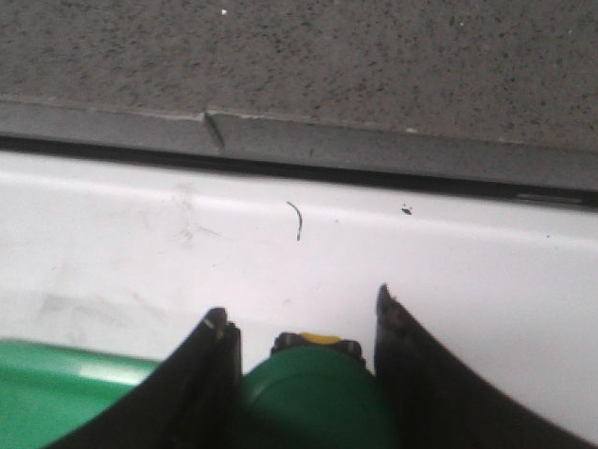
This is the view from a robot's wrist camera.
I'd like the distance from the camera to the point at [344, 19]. 233 millimetres
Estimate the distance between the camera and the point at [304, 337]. 113 millimetres
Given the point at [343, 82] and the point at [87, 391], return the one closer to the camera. The point at [343, 82]
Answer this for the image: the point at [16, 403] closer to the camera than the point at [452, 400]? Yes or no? No
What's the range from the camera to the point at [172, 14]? 239 millimetres
